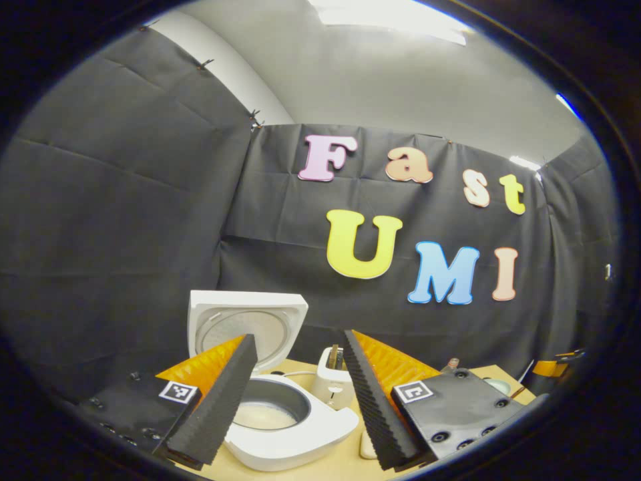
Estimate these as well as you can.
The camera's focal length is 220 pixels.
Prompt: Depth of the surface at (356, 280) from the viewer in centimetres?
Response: 88

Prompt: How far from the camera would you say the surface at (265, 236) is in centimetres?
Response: 96

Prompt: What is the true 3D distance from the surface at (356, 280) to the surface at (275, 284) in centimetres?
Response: 36

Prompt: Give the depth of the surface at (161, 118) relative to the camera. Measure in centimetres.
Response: 51

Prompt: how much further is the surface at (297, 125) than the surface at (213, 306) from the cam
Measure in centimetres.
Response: 74

